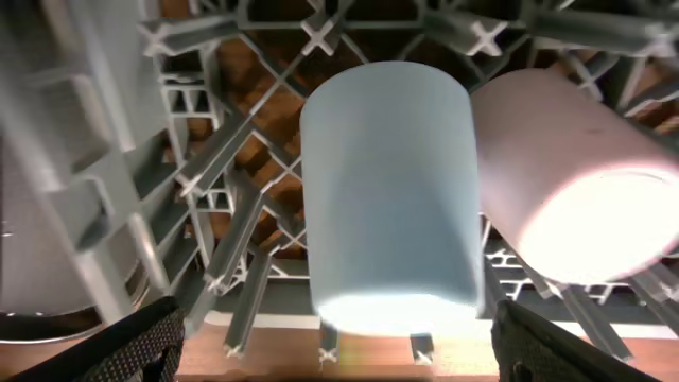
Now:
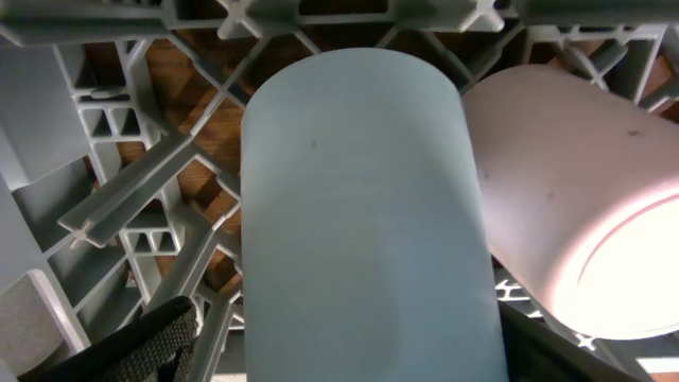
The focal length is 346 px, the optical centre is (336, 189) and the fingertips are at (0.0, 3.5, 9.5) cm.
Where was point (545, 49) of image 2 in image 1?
[548, 55]
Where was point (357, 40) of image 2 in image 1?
[391, 40]
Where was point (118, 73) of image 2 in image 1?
[195, 62]
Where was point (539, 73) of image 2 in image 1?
[538, 78]
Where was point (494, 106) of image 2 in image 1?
[499, 103]
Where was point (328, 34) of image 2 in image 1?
[367, 36]
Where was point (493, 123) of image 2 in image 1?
[495, 116]
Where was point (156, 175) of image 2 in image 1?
[229, 146]
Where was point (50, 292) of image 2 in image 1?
[142, 231]
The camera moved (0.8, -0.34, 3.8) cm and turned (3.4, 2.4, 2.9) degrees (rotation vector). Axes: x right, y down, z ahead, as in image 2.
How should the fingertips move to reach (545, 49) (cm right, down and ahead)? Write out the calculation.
Match in image 1: (548, 55)
Lens distortion: small
With the camera's turn undone = (548, 55) rotated by (-3.4, -2.4, -2.9) degrees = (518, 71)
Disparity in x = 518 - 545 = -27 px
Pixels from centre = 518 - 336 = 182 px
Depth = (focal length * move right - pixels from centre * move ahead) / disparity = (346 * 0.8 - 182 * 3.8) / (-27) = (276.8 - 691.6) / (-27) = -414.8 / (-27) = 15.4 cm
Right of the camera ≈ 9.5 cm
Down from the camera ≈ -6.4 cm
Offset = (right, down, depth) - fingertips = (9.5, -6.4, 15.4) - (0.0, 3.5, 9.5) = (9.5, -9.9, 5.9) cm
Between the fingers? no
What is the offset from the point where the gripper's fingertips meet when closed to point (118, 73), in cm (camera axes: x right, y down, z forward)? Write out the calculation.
Match in image 1: (195, 62)
Lens distortion: small
With the camera's turn undone = (195, 62) rotated by (-3.4, -2.4, -2.9) degrees = (175, 90)
Disparity in x = 175 - 118 = 57 px
Pixels from centre = 175 - 336 = -161 px
Depth = (focal length * move right - pixels from centre * move ahead) / disparity = (346 * 0.8 - (-161) * 3.8) / 57 = (276.8 - (-611.8)) / 57 = 888.6 / 57 = 15.6 cm
Right of the camera ≈ -10.0 cm
Down from the camera ≈ -5.3 cm
Offset = (right, down, depth) - fingertips = (-10.0, -5.3, 15.6) - (0.0, 3.5, 9.5) = (-10.0, -8.8, 6.1) cm
Between the fingers? no
